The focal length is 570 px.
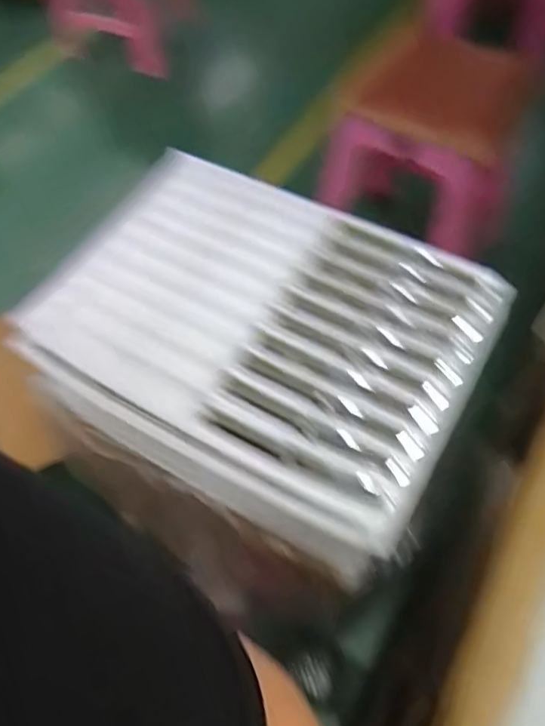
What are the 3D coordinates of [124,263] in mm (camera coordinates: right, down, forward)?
(-166, -112, 640)

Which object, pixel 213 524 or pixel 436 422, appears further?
pixel 213 524

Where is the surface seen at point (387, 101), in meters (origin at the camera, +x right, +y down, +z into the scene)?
(0.294, -0.668, 1.451)

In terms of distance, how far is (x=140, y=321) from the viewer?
59.1 centimetres

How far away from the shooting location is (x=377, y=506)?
1.620 feet

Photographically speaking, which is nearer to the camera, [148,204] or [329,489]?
[329,489]

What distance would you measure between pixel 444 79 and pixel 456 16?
429 millimetres

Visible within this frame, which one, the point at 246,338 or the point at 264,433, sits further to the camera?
the point at 246,338

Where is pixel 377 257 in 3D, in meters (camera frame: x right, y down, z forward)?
(0.116, -0.117, 0.631)

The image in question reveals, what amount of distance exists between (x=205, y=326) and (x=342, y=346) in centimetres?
14.3

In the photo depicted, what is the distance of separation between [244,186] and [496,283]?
1.032 feet

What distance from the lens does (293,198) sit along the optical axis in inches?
26.68

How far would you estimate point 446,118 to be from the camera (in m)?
1.417

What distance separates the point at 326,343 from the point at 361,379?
5.4 cm

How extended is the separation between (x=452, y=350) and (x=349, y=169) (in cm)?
63.3

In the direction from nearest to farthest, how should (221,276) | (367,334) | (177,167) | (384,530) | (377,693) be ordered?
(384,530) → (367,334) → (221,276) → (177,167) → (377,693)

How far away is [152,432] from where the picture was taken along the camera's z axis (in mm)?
561

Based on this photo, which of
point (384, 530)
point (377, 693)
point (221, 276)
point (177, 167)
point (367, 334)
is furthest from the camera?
point (377, 693)

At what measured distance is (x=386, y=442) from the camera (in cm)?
51.2

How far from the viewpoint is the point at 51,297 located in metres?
0.612

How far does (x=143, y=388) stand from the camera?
21.74 inches

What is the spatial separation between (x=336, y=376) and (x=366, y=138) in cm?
68.8

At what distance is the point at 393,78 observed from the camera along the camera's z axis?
1.437 metres
